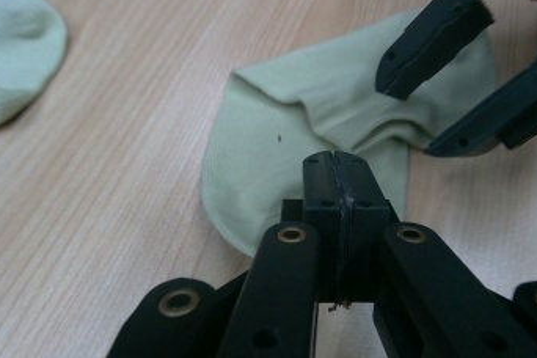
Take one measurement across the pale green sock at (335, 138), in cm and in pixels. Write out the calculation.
Physical size ~ 13.4 cm
Edge pixels: (202, 183), (495, 84)
Apparent size = sqrt((495 - 202)**2 + (183 - 84)**2) = 309 px
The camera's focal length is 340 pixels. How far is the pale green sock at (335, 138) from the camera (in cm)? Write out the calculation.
Distance from the camera = focal length * physical size / apparent size = 340 * 13.4 / 309 = 14.7 cm
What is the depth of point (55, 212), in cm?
12.7
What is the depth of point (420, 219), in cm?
12.6
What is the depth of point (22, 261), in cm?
11.8
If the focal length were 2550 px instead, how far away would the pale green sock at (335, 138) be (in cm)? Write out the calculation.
Distance from the camera = focal length * physical size / apparent size = 2550 * 13.4 / 309 = 110.6 cm
